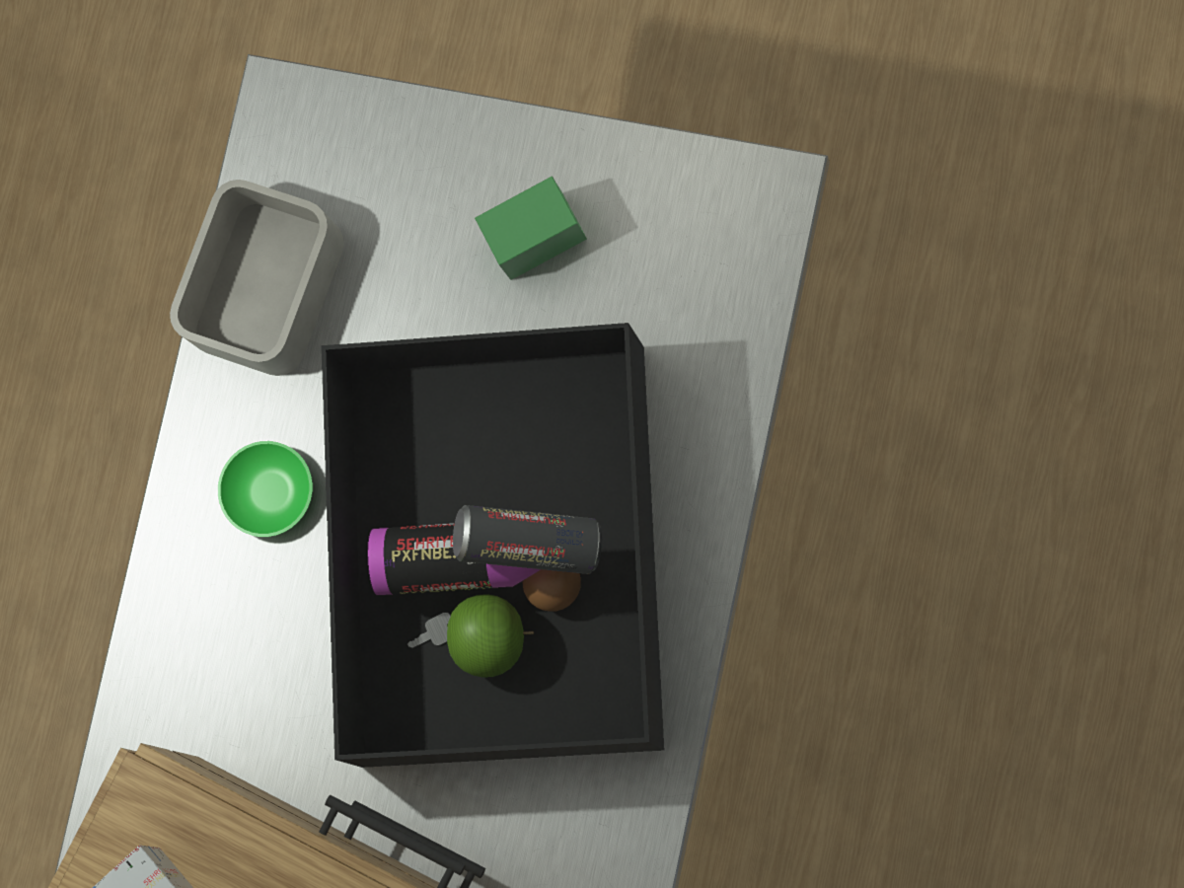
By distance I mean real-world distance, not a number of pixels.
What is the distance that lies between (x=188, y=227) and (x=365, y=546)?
1.123 meters

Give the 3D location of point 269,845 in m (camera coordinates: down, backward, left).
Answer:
(0.365, -2.833, 0.293)

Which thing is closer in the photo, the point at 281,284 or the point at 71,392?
the point at 281,284

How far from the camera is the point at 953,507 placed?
3901 millimetres

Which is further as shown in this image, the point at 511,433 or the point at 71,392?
the point at 71,392

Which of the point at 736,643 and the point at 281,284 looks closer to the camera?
the point at 281,284

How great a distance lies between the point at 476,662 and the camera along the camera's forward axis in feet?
9.808

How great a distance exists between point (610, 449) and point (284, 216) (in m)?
0.415

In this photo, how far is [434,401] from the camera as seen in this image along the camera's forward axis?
10.192ft

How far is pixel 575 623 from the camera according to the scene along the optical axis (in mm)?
3050

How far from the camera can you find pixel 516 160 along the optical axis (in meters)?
3.138

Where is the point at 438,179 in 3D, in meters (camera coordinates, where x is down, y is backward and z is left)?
(-0.268, -3.146, 0.155)

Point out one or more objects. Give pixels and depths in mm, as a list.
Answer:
- ball (552, 589): 3004 mm
- bowl (264, 488): 3115 mm

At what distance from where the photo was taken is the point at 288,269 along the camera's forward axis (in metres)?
3.150

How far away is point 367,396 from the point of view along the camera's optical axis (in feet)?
10.226

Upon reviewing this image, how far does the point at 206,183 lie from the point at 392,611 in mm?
1190

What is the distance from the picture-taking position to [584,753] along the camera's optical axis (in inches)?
118.49

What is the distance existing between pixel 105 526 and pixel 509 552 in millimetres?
1268
